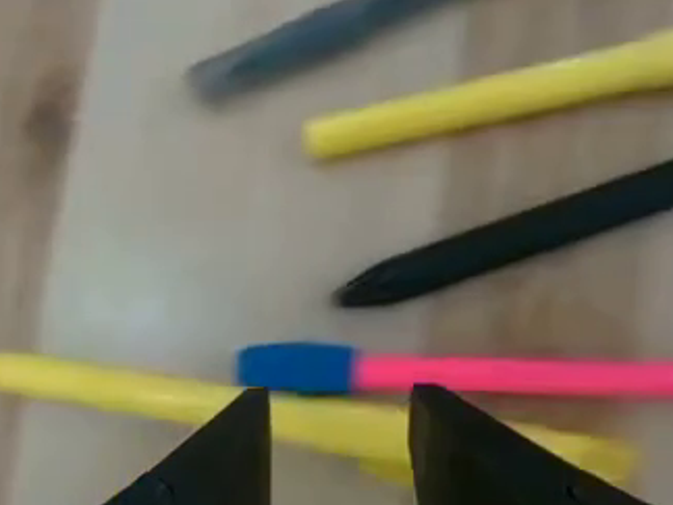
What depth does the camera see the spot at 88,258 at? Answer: about 5.9 inches
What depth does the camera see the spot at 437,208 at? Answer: about 6.0 inches
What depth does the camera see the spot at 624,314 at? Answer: about 5.9 inches
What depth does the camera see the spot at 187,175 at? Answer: about 6.0 inches
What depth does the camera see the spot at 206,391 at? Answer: about 5.5 inches
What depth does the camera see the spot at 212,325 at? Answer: about 5.8 inches
